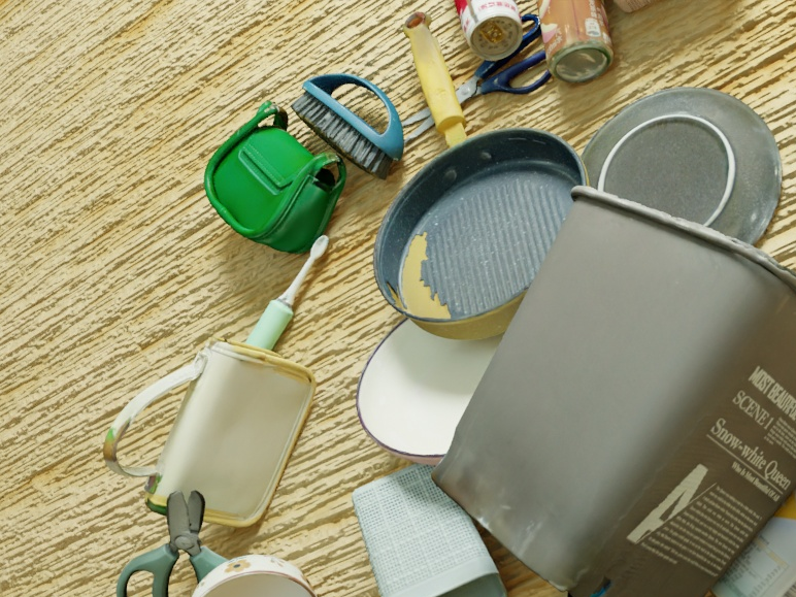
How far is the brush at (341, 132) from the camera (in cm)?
91.7
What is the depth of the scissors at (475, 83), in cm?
88.8
